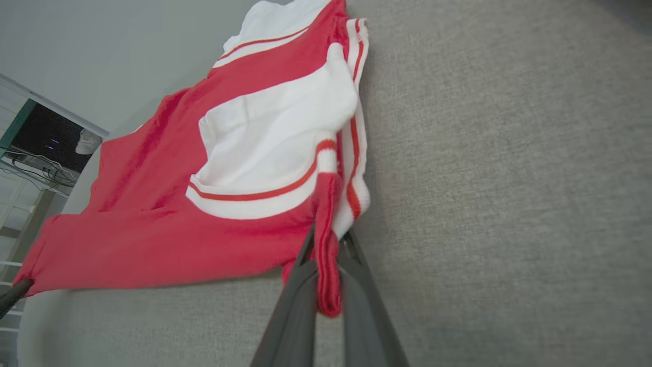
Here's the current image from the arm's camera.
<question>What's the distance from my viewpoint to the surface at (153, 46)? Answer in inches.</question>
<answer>~26.5 in</answer>
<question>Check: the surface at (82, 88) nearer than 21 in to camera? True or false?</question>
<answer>false</answer>
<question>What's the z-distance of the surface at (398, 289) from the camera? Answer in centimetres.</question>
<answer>~10.6 cm</answer>
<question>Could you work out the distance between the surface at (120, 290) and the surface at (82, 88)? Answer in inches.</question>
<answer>~38.0 in</answer>
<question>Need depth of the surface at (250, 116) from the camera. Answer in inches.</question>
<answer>~6.6 in</answer>
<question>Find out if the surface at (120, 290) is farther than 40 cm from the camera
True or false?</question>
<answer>false</answer>
